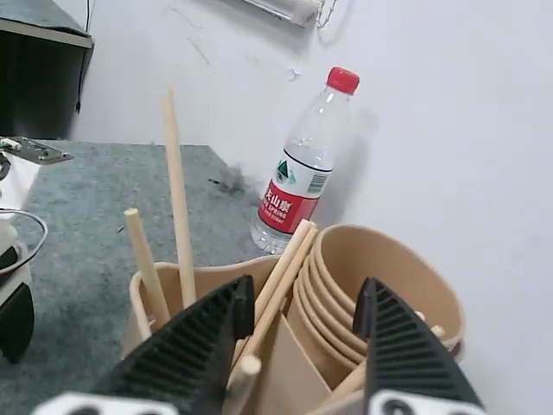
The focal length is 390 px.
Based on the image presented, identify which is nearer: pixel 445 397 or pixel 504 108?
pixel 445 397

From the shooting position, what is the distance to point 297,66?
0.491 m

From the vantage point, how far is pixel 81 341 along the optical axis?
0.293 meters

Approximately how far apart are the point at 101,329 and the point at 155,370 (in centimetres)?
25.5

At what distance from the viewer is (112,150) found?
1.738 feet

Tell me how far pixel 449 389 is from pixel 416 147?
0.353 meters

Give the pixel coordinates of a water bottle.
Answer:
[302,173]

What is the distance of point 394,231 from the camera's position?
16.83 inches

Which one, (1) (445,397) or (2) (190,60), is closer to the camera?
(1) (445,397)

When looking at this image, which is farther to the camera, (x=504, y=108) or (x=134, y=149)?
(x=134, y=149)

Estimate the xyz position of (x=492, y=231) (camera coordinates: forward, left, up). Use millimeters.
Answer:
(362, -201, -25)

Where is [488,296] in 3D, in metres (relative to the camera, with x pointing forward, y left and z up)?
(0.371, -0.202, -0.086)

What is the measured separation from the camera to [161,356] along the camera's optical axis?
8.7 centimetres

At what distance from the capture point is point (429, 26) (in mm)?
378

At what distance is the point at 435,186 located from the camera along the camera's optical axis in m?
0.392

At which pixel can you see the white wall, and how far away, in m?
(467, 130), 0.367 m

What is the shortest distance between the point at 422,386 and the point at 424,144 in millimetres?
350

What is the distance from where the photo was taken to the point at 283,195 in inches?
16.70

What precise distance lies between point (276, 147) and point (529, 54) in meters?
0.297
